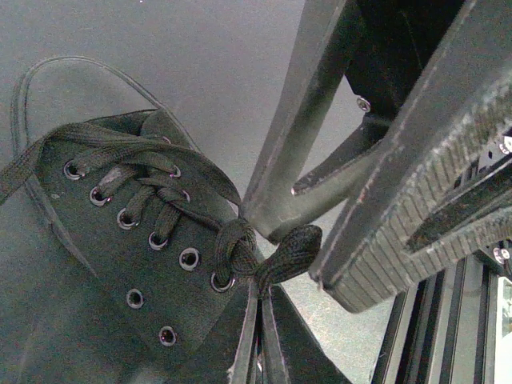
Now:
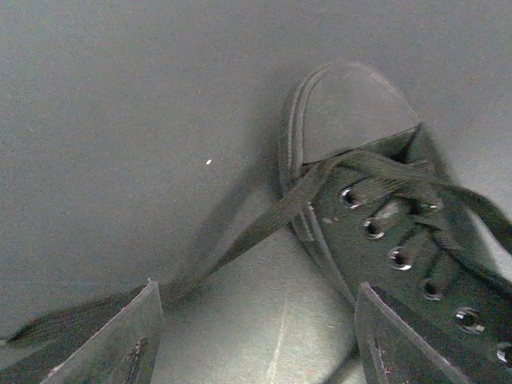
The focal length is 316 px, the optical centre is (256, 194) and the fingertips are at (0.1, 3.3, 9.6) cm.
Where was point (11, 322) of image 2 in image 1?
out of view
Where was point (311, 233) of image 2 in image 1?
[47, 215]
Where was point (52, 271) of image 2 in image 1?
out of view
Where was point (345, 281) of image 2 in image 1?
[81, 253]
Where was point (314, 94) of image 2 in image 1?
[37, 80]
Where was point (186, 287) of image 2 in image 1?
out of view
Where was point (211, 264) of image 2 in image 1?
out of view
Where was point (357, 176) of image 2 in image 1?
[78, 148]
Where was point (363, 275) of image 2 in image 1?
[96, 242]
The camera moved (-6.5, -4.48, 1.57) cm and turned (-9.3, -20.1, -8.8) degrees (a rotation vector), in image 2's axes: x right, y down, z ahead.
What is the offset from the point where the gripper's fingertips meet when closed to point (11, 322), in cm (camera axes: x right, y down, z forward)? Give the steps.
Same point in image 1: out of view, so can't triangulate
Depth ≈ 14.6 cm
Right of the camera ≈ -11.5 cm
Down from the camera ≈ 6.0 cm
From the fingertips = (right, down, depth) − fingertips = (-11.5, 6.0, 14.6) − (0.1, 3.3, 9.6) = (-11.6, 2.7, 5.0) cm
Between the fingers? no
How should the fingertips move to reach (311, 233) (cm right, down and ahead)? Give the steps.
Same point in image 1: (47, 215)
Lens distortion: small
Without the rotation = (47, 215) rotated by (9.3, 20.1, 8.8) degrees = (183, 144)
Parallax in x = 183 − 311 = -128 px
Pixels from centre = 183 − 256 = -73 px
Depth = (focal length × move right − pixels from centre × move ahead) / parallax = (316 × (-6.5) − (-73) × 1.57) / (-128) = (-2054 − (-114.61)) / (-128) = -1939.39 / (-128) = 15.2 cm
Right of the camera = (x − centre x) × depth / focal length = (311 − 256) × 15.2 / 316 = 2.6 cm
Down from the camera = (y − centre y) × depth / focal length = (233 − 194) × 15.2 / 316 = 1.9 cm
From the fingertips = (right, down, depth) − fingertips = (2.6, 1.9, 15.2) − (0.1, 3.3, 9.6) = (2.5, -1.4, 5.6) cm
Between the fingers? no
